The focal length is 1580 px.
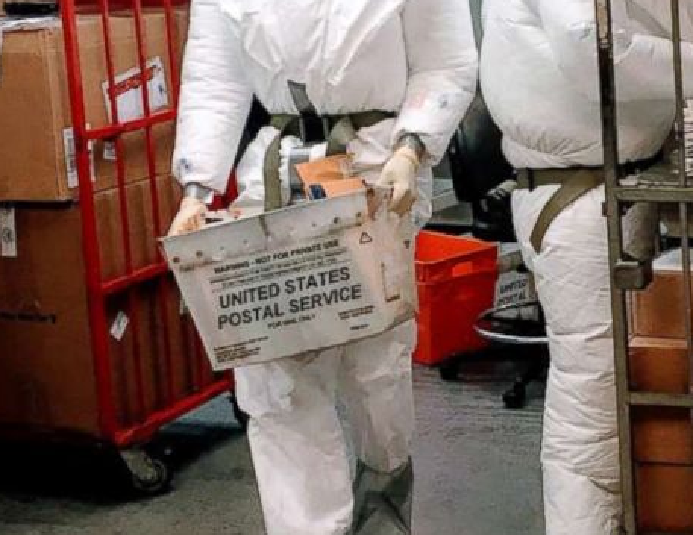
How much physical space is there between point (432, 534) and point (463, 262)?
125cm

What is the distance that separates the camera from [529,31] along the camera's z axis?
288cm

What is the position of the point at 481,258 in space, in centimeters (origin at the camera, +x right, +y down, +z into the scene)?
(40, -3, 465)

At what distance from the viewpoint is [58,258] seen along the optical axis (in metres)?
3.75

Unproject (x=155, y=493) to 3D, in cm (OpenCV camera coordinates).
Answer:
(-46, 54, 388)

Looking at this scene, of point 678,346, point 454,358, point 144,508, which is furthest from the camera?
point 454,358

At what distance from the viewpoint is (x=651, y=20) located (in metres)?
2.85

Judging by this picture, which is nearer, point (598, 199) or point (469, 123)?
point (598, 199)

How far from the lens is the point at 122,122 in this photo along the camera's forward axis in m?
3.74

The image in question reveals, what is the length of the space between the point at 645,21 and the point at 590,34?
151 mm

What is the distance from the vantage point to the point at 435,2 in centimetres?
307

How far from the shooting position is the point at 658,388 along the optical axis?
8.88ft

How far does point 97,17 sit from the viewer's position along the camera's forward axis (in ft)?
12.2

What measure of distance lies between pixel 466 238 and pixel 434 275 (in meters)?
0.36

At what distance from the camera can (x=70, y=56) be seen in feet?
11.6

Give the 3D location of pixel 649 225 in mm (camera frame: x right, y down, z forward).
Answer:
(560, -78, 2890)

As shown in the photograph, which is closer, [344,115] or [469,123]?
[344,115]

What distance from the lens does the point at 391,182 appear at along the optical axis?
2.97 metres

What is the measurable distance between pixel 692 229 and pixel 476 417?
130 centimetres

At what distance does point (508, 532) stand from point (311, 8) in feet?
4.14

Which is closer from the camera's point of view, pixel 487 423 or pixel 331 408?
pixel 331 408

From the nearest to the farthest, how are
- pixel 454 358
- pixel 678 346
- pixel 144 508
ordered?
pixel 678 346
pixel 144 508
pixel 454 358

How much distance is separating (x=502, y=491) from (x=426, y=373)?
0.97 metres
